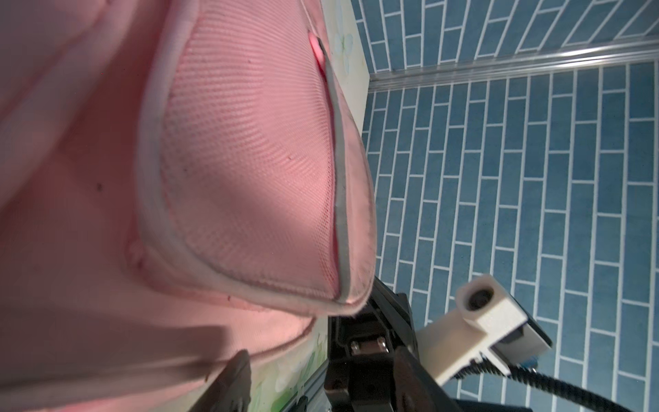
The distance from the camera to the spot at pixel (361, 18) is 20 in.
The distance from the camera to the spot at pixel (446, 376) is 6 in.
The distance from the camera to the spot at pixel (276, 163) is 4 in.
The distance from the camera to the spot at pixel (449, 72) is 24 in.
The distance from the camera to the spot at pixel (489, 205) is 22 in.
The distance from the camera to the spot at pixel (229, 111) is 3 in.
